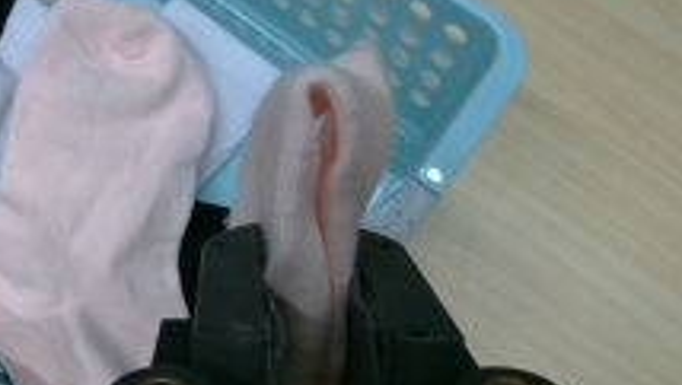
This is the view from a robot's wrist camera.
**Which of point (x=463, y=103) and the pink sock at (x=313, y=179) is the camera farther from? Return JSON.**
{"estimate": "point (x=463, y=103)"}

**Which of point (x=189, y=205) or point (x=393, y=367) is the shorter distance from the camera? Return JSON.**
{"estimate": "point (x=393, y=367)"}

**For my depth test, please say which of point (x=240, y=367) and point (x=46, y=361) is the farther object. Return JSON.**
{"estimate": "point (x=46, y=361)"}

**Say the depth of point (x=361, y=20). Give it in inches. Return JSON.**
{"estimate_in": 11.2}

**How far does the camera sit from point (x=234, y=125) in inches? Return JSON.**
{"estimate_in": 11.9}

